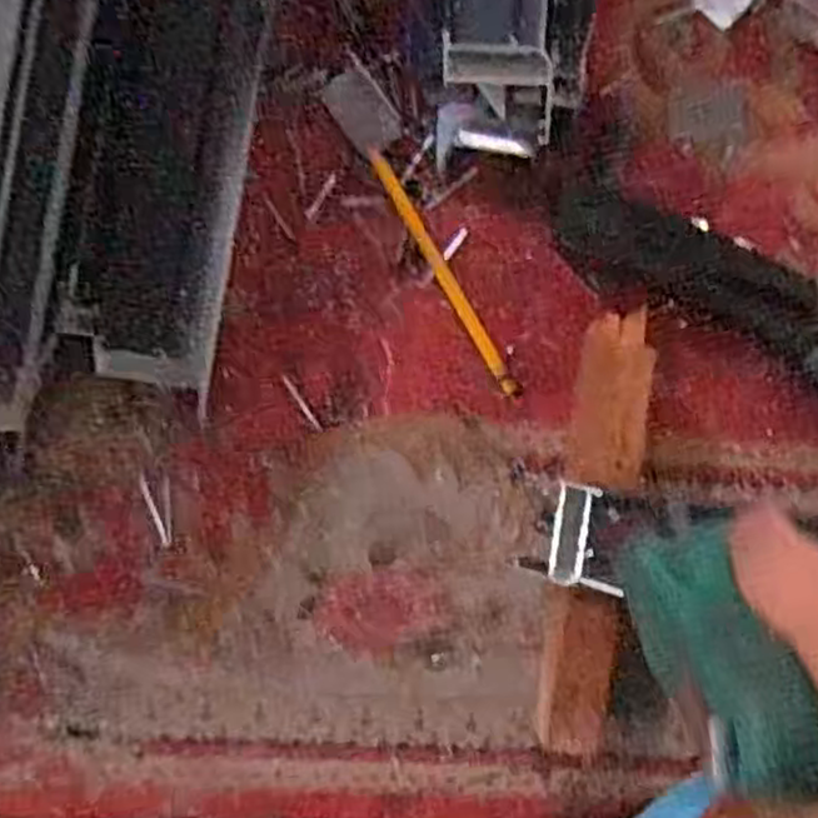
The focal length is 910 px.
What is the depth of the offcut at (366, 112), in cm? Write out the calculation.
Edges: (334, 76), (386, 148)
Real size across the line of sight ≈ 4.6 cm
Size in pixels = √((386 - 334)² + (148 - 76)²) = 89 px
Distance = focal length × real size / size in pixels = 910 × 4.6 / 89 = 47.0 cm
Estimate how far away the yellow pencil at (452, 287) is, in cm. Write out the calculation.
Edges: (371, 150), (515, 397)
Real size across the line of sight ≈ 15.1 cm
Size in pixels = √((515 - 371)² + (397 - 150)²) = 286 px
Distance = focal length × real size / size in pixels = 910 × 15.1 / 286 = 48.0 cm
